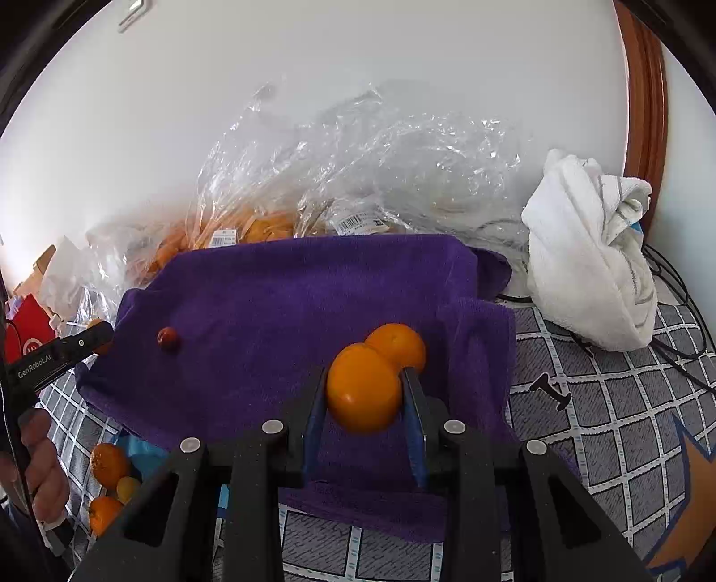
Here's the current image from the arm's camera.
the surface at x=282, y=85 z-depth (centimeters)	26.7
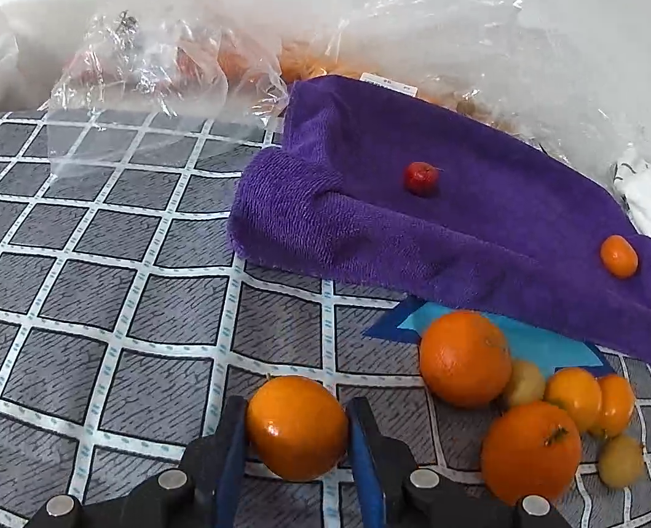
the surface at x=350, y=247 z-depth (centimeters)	16.2
